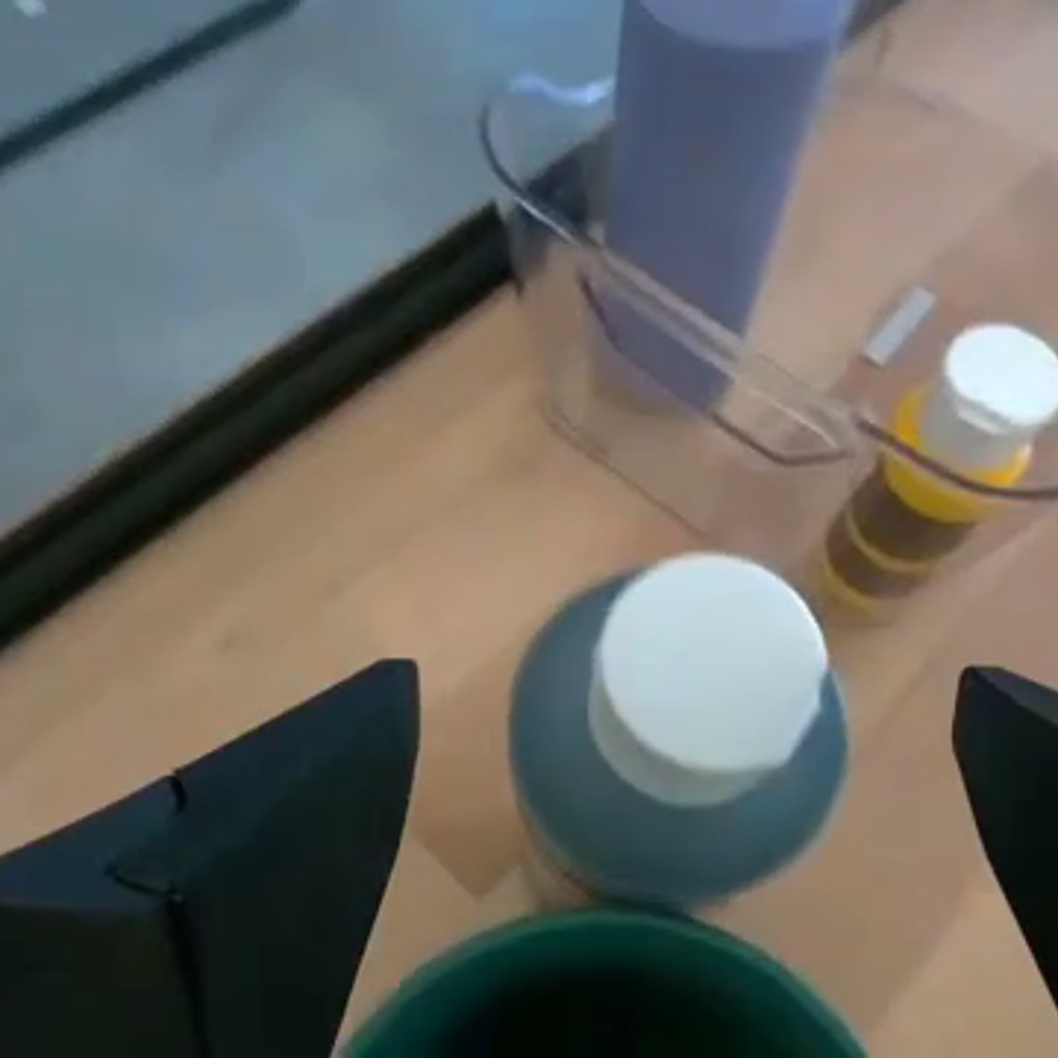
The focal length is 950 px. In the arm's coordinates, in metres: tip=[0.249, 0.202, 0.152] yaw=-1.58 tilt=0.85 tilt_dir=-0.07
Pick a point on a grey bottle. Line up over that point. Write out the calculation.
Grey bottle: pixel (674, 733)
Going straight down, the gripper lands at: (684, 705)
Offset right in the image ≈ -0.001 m
Offset up in the image ≈ -0.003 m
Image right, in the arm's axes = (cos(yaw), sin(yaw)) = (cos(-1.58), sin(-1.58)) = (-0.009, -1.000)
Image up, in the arm's axes = (-sin(yaw), cos(yaw)) = (1.000, -0.009)
Move = offset right × image right + offset up × image up = -0.001 × (-0.009, -1.000) + (-0.003) × (1.000, -0.009) = (-0.003, 0.001) m
Goal = tip + move = (0.249, 0.202) + (-0.003, 0.001) = (0.246, 0.203) m
Distance to move = √((-0.003)² + 0.001²) = 0.003 m
Lined up before the move (within 0.02 m)? 0.003 < 0.02, so yes
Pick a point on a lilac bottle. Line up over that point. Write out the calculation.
Lilac bottle: pixel (721, 177)
Going straight down, the gripper lands at: (684, 705)
Offset right in the image ≈ 0.024 m
Offset up in the image ≈ 0.151 m
Image right, in the arm's axes = (cos(yaw), sin(yaw)) = (cos(-1.58), sin(-1.58)) = (-0.009, -1.000)
Image up, in the arm's axes = (-sin(yaw), cos(yaw)) = (1.000, -0.009)
Move = offset right × image right + offset up × image up = 0.024 × (-0.009, -1.000) + 0.151 × (1.000, -0.009) = (0.151, -0.025) m
Goal = tip + move = (0.249, 0.202) + (0.151, -0.025) = (0.400, 0.177) m
Distance to move = √(0.151² + (-0.025)²) = 0.153 m
Lined up before the move (within 0.02 m)? 0.153 ≥ 0.02, so no
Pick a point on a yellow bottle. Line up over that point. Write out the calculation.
Yellow bottle: pixel (959, 442)
Going straight down, the gripper lands at: (684, 705)
Offset right in the image ≈ 0.076 m
Offset up in the image ≈ 0.086 m
Image right, in the arm's axes = (cos(yaw), sin(yaw)) = (cos(-1.58), sin(-1.58)) = (-0.009, -1.000)
Image up, in the arm's axes = (-sin(yaw), cos(yaw)) = (1.000, -0.009)
Move = offset right × image right + offset up × image up = 0.076 × (-0.009, -1.000) + 0.086 × (1.000, -0.009) = (0.085, -0.077) m
Goal = tip + move = (0.249, 0.202) + (0.085, -0.077) = (0.334, 0.125) m
Distance to move = √(0.085² + (-0.077)²) = 0.115 m
Lined up before the move (within 0.02 m)? 0.115 ≥ 0.02, so no
